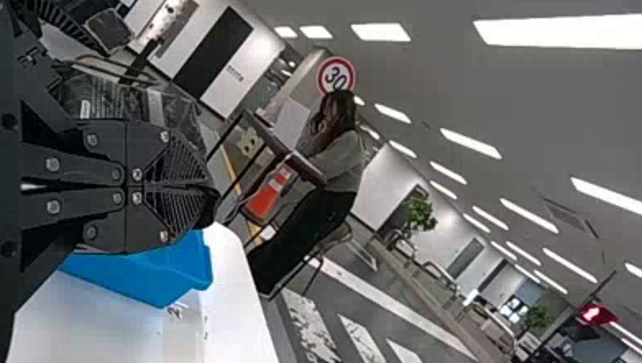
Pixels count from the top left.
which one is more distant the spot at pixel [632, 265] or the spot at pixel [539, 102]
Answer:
The spot at pixel [632, 265]
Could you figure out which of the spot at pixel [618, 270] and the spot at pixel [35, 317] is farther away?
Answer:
The spot at pixel [618, 270]
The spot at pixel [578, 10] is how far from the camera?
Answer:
6.9 feet
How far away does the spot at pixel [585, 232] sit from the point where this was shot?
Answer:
17.5 feet
